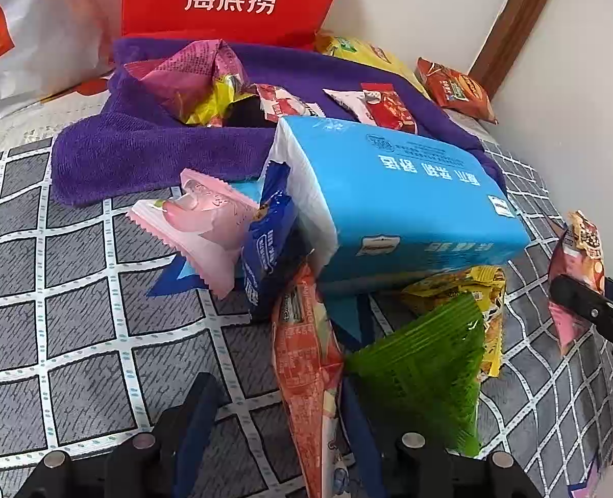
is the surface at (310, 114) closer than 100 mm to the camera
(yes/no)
No
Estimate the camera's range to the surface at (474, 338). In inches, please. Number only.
4.0
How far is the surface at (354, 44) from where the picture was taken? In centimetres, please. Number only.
38.2
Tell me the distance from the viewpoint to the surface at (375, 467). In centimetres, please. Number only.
6.5
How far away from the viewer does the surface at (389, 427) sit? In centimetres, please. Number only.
7.6
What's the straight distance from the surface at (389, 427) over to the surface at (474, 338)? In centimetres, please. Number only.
5.0
